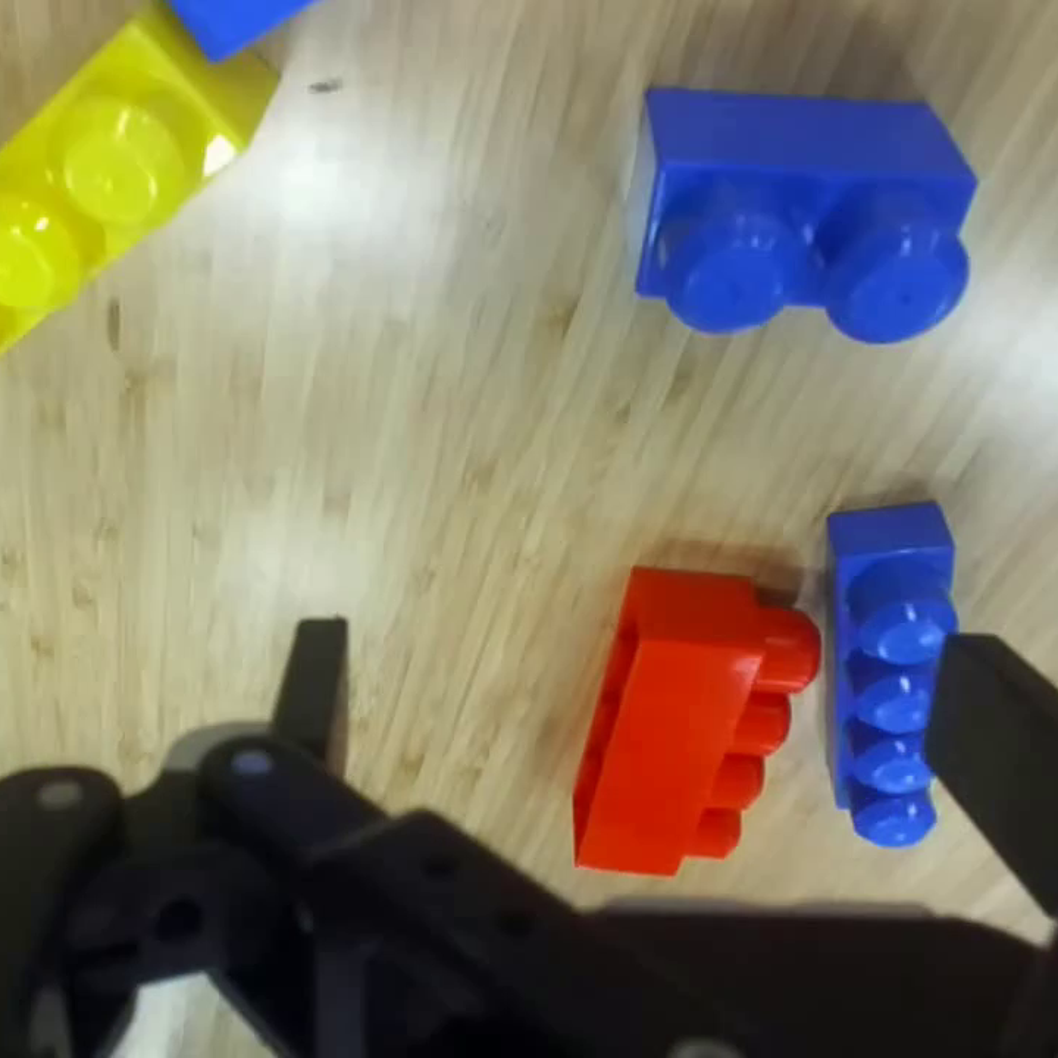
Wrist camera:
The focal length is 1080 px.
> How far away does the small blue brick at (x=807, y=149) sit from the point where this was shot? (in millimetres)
About 216 mm from the camera.
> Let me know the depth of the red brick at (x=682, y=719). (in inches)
That's 13.2 in.
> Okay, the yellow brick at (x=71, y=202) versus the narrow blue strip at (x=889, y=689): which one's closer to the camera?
I'd say the yellow brick.
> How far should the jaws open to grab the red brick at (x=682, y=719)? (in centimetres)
5.8 cm or so.
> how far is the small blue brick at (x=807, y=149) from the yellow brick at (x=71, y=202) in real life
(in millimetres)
Straight line: 148 mm.
